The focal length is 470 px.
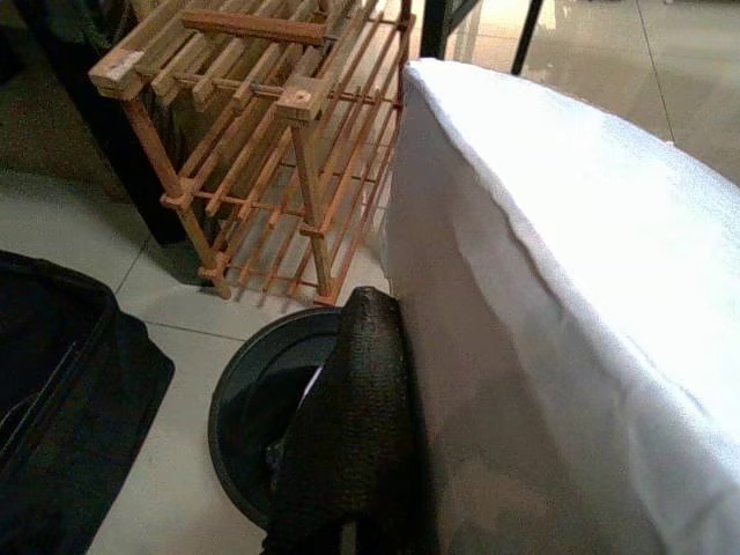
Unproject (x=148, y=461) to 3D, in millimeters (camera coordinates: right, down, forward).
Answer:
(-316, 273, 675)

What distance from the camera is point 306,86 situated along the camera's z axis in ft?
1.447

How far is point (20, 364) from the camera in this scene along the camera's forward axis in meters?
0.567

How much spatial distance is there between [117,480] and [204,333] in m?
0.243

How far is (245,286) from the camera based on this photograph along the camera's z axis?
2.707ft

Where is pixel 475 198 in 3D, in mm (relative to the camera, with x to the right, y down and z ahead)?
(15, -10, 65)

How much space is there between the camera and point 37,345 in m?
0.583

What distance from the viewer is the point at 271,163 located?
2.080ft

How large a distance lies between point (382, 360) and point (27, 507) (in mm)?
605

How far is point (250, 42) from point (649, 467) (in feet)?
1.827

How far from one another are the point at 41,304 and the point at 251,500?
1.317 feet

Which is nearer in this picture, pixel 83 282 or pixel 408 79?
pixel 408 79

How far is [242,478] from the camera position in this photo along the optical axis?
1.564ft

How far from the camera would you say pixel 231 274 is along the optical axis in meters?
0.823

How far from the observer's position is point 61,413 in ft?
1.694

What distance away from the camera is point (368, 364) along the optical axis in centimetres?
6.6

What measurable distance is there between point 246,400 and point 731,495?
538 millimetres

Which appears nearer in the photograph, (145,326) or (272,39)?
(272,39)

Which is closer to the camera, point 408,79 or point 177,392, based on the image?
point 408,79

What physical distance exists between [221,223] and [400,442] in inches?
29.29

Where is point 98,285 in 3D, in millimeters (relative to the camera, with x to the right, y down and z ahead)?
(-335, 15, 584)

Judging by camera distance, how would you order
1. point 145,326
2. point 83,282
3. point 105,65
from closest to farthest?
point 105,65
point 83,282
point 145,326

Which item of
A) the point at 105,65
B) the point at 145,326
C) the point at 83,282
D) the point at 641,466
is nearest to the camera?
the point at 641,466
